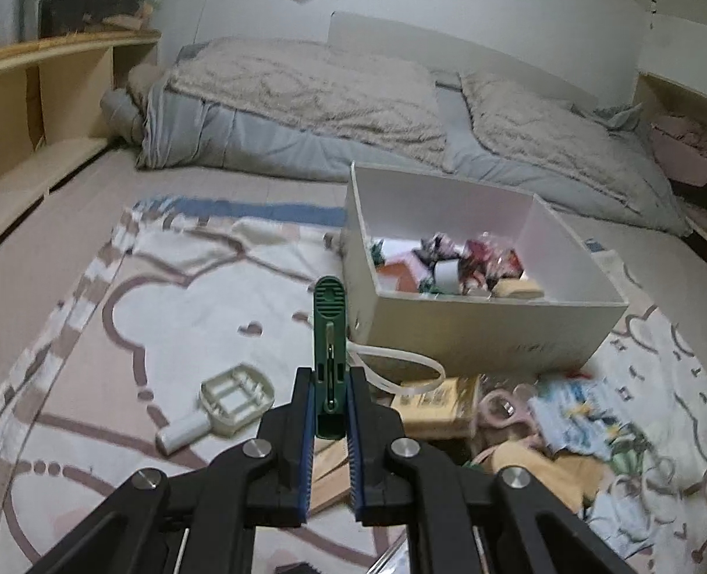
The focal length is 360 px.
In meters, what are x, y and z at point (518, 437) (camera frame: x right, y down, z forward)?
(0.145, 0.130, 0.268)

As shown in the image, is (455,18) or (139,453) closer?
(139,453)

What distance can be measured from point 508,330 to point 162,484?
12.22 inches

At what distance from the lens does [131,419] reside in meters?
0.234

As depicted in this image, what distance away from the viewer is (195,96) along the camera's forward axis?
2.043 feet

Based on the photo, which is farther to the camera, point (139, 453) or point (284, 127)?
point (284, 127)

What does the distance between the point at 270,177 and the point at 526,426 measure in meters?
0.667

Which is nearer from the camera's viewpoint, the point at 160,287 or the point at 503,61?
the point at 160,287

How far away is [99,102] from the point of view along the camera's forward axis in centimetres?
64.9

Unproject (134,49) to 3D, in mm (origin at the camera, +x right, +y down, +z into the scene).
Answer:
(-702, -793, 818)

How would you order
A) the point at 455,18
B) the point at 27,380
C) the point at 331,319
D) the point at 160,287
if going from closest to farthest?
the point at 331,319 < the point at 27,380 < the point at 160,287 < the point at 455,18

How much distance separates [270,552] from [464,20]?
1.405m

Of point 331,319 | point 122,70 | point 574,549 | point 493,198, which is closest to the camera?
point 574,549

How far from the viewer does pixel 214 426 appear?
0.257m

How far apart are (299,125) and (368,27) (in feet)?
1.825

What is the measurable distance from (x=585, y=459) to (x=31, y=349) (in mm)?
529

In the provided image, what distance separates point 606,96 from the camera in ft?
3.711

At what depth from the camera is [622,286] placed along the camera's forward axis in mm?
575

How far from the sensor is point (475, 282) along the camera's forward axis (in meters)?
0.474

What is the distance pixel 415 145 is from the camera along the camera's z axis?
79.2 centimetres

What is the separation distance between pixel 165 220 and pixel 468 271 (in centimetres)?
42.2

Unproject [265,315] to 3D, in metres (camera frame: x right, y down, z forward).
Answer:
(-0.097, 0.031, 0.384)

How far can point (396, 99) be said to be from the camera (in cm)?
80.9
